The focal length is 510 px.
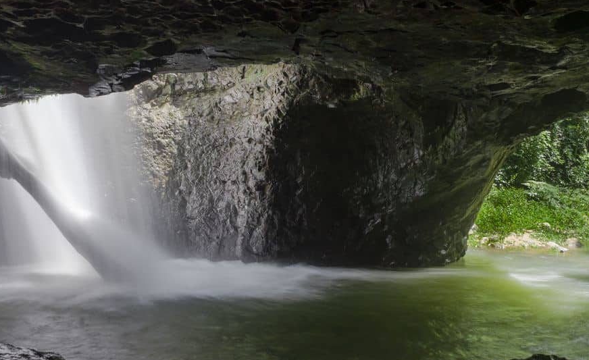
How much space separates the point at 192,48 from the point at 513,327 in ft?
13.8

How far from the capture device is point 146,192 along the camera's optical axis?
31.2 ft

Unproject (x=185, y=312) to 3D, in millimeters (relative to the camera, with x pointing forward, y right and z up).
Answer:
(5694, -1221, -1477)

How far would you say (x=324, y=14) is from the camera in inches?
161

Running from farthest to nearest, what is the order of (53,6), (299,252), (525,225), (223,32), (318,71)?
(525,225), (299,252), (318,71), (223,32), (53,6)

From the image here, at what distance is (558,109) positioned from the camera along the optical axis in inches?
273

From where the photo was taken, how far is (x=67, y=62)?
15.2 feet

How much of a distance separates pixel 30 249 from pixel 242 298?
6.21m

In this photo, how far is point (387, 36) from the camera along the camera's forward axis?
4664 mm

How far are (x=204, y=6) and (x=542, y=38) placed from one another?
114 inches

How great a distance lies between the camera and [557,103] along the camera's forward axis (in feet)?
22.5

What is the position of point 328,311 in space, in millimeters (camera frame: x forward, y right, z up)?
(5871, 383, -1488)

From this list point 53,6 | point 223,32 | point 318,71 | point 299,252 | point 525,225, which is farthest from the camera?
point 525,225

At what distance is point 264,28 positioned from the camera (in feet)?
14.3

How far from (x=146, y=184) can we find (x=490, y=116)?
603 cm

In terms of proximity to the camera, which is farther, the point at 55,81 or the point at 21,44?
the point at 55,81

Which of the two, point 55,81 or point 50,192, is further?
point 50,192

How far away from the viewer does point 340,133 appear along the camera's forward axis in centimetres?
809

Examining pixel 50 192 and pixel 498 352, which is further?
pixel 50 192

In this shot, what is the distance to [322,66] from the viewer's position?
5.96m

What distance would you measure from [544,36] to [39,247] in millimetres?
9961

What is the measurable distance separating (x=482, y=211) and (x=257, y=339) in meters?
12.6

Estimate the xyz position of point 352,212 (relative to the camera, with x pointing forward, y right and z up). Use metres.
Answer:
(8.49, 0.95, -0.53)
